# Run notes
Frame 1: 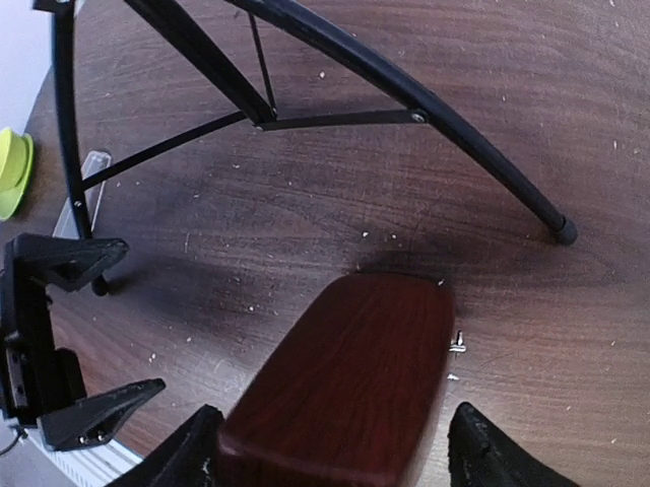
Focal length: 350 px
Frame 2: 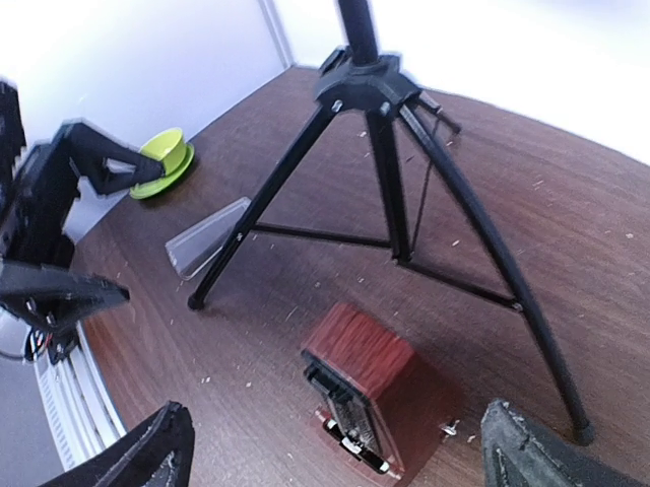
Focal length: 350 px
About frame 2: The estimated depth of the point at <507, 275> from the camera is 19.0 centimetres.
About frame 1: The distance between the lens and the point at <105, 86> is 37.7 centimetres.
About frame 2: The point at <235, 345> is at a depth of 35.4 centimetres.
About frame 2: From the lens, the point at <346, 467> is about 25.3 centimetres away.
